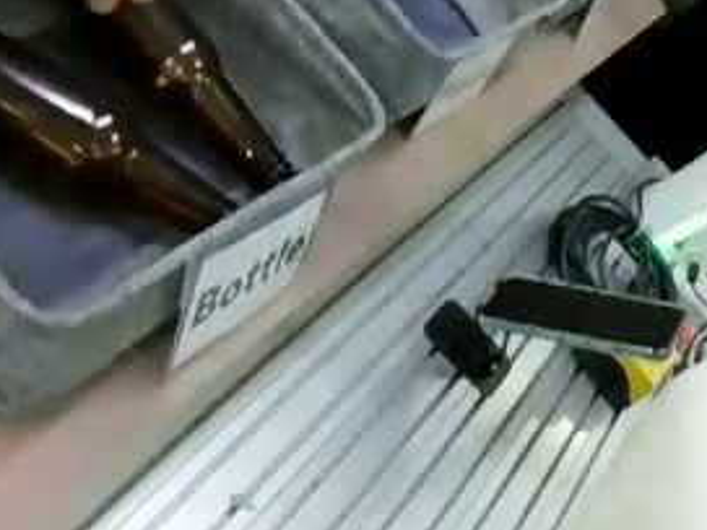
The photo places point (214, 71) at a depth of 56.5 centimetres.
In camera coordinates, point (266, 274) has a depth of 51.4 centimetres.
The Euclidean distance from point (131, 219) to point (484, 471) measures 39.0 centimetres.
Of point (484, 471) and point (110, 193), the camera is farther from point (484, 471).
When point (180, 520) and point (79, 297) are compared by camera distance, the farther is point (180, 520).
